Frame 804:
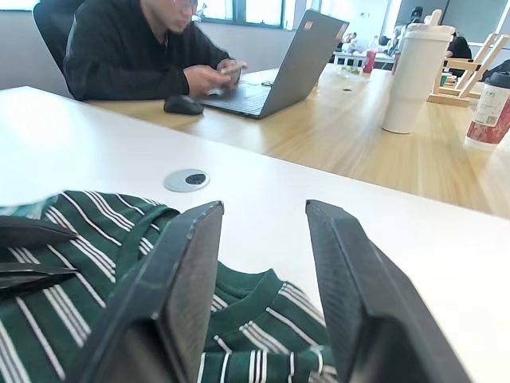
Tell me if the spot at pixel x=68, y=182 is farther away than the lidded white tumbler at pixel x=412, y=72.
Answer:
no
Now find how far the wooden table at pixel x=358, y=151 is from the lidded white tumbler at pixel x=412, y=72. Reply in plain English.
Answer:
I get 18.5 cm.
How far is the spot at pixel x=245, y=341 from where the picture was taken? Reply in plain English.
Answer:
15.7 cm, roughly.
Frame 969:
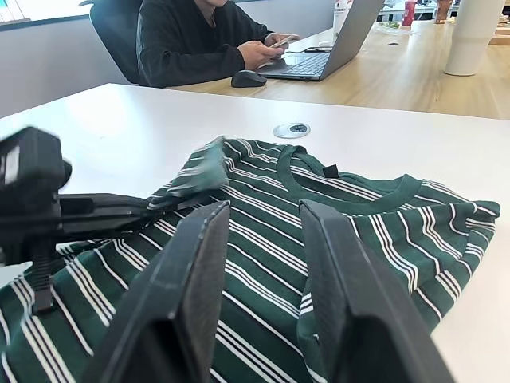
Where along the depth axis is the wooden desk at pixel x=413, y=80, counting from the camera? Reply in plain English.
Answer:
Around 53.6 cm.
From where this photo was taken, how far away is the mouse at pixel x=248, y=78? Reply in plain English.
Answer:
I'd estimate 62.0 cm.
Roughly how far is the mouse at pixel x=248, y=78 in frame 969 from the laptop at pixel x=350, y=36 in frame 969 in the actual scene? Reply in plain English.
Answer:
It comes to 28.8 cm.
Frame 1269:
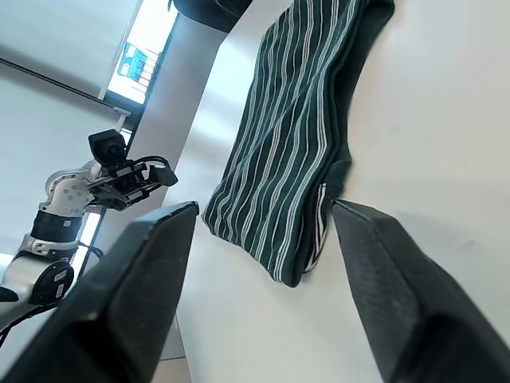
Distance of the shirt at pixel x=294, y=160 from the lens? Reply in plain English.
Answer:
It's 19.9 cm away.
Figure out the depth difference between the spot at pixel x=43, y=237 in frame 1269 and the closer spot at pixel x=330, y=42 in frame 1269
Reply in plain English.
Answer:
Roughly 15.3 cm farther from the camera.
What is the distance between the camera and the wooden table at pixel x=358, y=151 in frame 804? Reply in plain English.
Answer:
Its depth is about 45.7 cm.
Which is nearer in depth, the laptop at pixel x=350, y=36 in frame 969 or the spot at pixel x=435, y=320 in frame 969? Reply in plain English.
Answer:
It's the spot at pixel x=435, y=320 in frame 969.
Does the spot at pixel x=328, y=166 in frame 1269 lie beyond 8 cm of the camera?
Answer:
yes
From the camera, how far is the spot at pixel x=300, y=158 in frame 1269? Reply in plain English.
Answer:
19.2 cm.
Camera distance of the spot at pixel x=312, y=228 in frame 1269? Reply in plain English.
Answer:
Roughly 16.3 cm.
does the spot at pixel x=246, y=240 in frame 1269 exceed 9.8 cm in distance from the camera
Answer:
yes
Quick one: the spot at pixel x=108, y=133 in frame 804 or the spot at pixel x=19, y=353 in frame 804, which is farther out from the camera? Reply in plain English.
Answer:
It would be the spot at pixel x=108, y=133 in frame 804.
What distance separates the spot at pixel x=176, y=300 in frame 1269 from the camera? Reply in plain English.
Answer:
It's roughly 8.0 cm from the lens.
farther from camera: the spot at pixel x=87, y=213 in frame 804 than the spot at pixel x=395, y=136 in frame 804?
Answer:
no
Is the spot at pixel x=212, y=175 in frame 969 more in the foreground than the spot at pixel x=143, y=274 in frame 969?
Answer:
no
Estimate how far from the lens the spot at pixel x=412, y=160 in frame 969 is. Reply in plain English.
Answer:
About 28.8 cm.
